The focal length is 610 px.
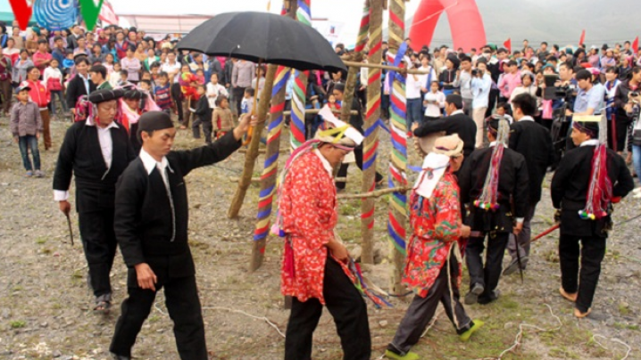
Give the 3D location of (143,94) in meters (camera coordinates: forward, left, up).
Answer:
(6.76, 1.98, 0.95)

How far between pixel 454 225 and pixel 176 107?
46.0 ft

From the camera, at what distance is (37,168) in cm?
1107

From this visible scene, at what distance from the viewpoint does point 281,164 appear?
12.0 meters

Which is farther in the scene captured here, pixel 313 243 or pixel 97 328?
pixel 97 328

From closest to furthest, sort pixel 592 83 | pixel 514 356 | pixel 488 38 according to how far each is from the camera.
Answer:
pixel 514 356 → pixel 592 83 → pixel 488 38

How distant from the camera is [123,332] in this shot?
4.46m

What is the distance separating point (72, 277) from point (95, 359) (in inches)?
75.6

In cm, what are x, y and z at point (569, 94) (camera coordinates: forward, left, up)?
(1236, -507, 176)

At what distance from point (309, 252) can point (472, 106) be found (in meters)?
10.2

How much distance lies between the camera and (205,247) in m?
7.52

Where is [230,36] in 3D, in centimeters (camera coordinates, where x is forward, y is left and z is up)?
(458, 68, 108)

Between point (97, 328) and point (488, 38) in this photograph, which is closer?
point (97, 328)

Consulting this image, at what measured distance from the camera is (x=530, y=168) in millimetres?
6870

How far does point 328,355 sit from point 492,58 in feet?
41.7

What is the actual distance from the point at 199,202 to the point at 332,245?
18.1 feet

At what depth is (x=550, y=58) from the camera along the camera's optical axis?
15449 mm

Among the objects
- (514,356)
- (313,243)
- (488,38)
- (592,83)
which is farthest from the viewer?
(488,38)

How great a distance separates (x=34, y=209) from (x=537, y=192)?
702 centimetres

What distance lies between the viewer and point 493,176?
5940 millimetres

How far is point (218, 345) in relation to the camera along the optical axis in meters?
5.18

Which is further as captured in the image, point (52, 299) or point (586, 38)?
point (586, 38)

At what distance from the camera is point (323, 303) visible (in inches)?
166
